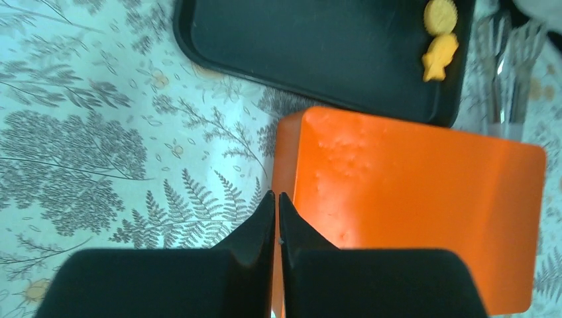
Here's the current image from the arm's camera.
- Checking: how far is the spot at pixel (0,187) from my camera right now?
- around 225 millimeters
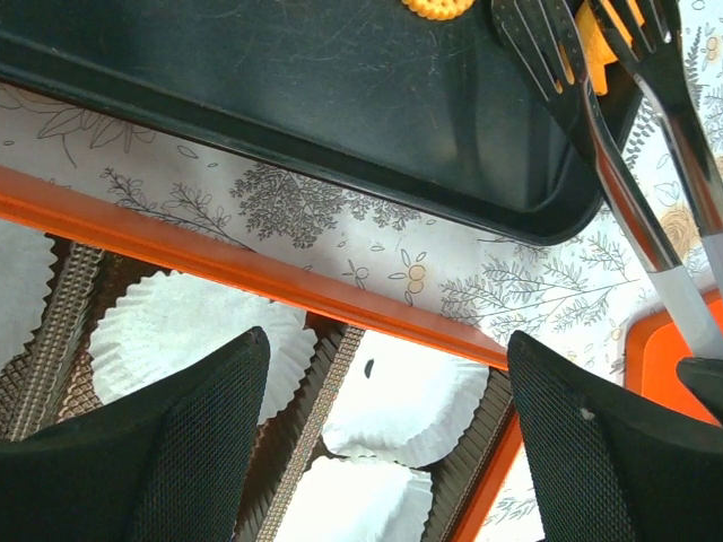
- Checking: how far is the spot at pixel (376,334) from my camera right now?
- around 260 millimeters
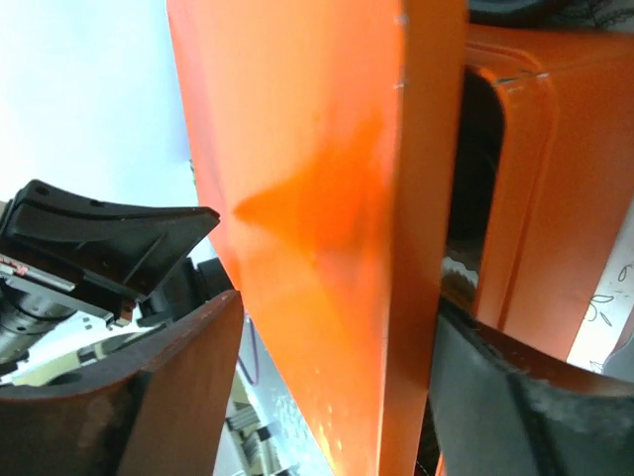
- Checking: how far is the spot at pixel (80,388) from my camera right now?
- around 64 millimeters
